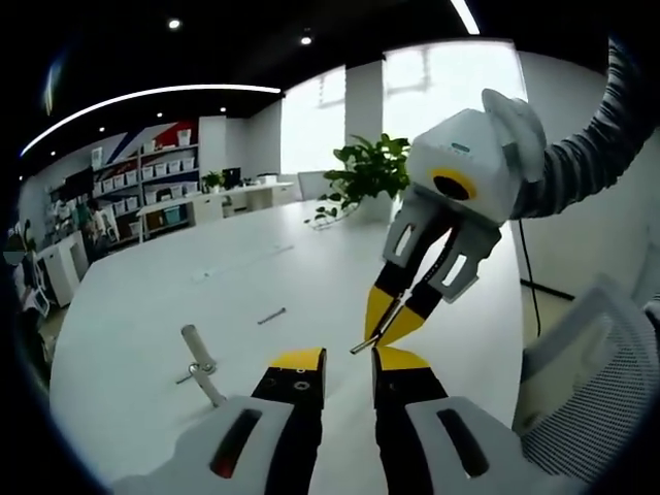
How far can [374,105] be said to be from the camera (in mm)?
2380

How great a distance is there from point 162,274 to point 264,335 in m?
0.387

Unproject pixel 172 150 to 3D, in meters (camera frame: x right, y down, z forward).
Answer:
(-3.724, -2.245, 3.265)

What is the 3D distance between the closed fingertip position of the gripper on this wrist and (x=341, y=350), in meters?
0.153

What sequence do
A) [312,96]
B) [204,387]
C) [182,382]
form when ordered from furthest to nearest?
[312,96]
[182,382]
[204,387]

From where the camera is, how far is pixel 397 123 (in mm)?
2367

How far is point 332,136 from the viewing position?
3173 millimetres

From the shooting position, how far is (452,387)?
187 millimetres

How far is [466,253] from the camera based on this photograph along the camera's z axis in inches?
5.40

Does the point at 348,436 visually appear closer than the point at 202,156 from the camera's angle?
Yes

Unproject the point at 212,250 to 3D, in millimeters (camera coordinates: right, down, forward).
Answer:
(-393, -9, 572)

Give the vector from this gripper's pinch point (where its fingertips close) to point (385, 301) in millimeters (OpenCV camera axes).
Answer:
(28, -21, 47)

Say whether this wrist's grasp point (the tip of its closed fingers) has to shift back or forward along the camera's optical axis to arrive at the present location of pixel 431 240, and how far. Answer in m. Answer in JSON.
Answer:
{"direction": "forward", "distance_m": 0.044}

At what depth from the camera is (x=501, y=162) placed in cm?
7.7

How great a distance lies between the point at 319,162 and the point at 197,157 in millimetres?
3017

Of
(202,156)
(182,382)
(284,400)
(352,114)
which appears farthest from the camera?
(202,156)

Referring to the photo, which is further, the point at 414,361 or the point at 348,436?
the point at 348,436

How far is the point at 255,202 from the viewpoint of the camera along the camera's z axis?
342.1 centimetres

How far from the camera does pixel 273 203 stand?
10.116 ft

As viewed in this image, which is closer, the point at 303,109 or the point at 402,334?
the point at 402,334

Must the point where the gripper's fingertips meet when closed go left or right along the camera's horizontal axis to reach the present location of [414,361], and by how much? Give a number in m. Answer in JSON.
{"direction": "right", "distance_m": 0.029}

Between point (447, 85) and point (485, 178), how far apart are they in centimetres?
282.0

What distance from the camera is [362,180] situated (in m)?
0.792

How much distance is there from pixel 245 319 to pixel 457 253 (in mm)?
301

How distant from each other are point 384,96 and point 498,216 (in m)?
2.982

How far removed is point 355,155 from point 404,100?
7.231ft

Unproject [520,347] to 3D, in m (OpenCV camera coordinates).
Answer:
(0.257, 0.137, 0.219)
